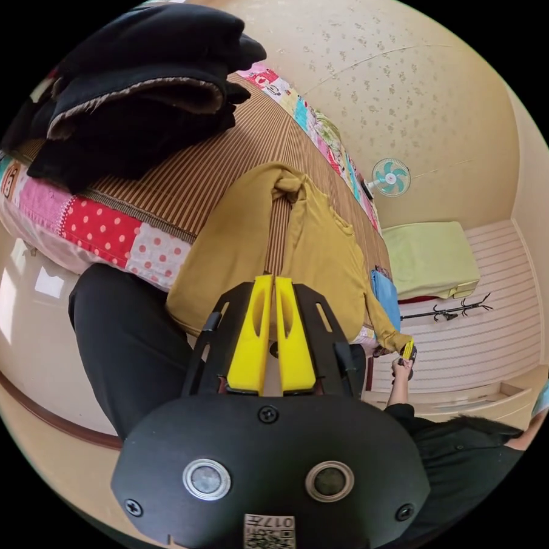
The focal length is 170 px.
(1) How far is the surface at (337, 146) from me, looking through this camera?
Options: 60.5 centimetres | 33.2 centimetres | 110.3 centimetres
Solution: 110.3 centimetres
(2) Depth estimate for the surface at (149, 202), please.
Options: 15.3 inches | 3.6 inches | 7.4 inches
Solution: 7.4 inches
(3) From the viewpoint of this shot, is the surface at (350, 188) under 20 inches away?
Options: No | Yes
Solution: No
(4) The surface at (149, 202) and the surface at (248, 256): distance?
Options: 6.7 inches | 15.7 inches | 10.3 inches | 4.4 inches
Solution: 6.7 inches
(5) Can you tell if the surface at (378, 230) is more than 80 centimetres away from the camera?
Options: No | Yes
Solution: Yes
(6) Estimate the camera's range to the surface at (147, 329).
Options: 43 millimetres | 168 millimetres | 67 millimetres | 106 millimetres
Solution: 168 millimetres
